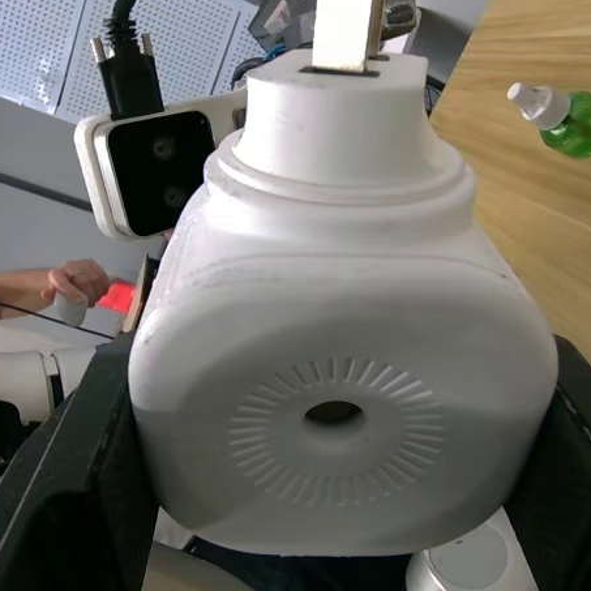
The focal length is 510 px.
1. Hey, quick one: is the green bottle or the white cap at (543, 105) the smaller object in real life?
the white cap
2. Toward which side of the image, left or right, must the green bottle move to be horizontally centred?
left
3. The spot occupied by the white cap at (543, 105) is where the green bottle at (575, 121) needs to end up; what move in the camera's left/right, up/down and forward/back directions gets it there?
27 mm left, 10 mm up, 5 mm back
